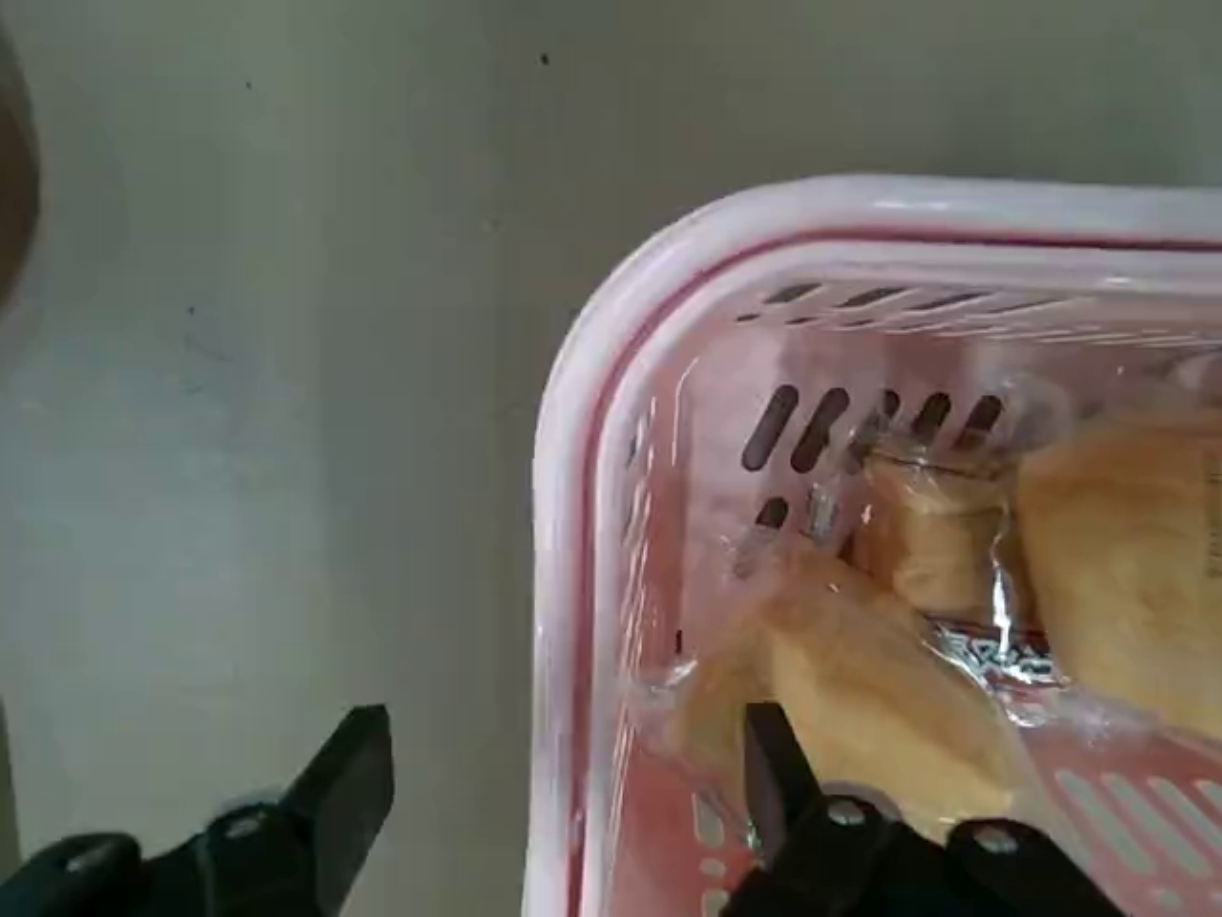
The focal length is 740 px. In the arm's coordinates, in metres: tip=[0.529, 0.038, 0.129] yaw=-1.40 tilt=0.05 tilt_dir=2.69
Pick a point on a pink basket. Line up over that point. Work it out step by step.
Pink basket: at (575, 556)
Spot straight below the gripper: (572, 721)
Gap right in the picture ~ 0.005 m
Gap up in the picture ~ 0.044 m
Picture right, in the arm's axes = (cos(yaw), sin(yaw)) = (cos(-1.40), sin(-1.40)) = (0.170, -0.985)
Picture up, in the arm's axes = (-sin(yaw), cos(yaw)) = (0.985, 0.170)
Move = gap right * picture right + gap up * picture up = 0.005 * (0.170, -0.985) + 0.044 * (0.985, 0.170) = (0.044, 0.003) m
New position = tip + move = (0.529, 0.038) + (0.044, 0.003) = (0.573, 0.041) m
Length of the move = sqrt(0.044**2 + 0.003**2) = 0.044 m
Lined up to begin with (within 0.02 m)? 0.044 >= 0.02, so no
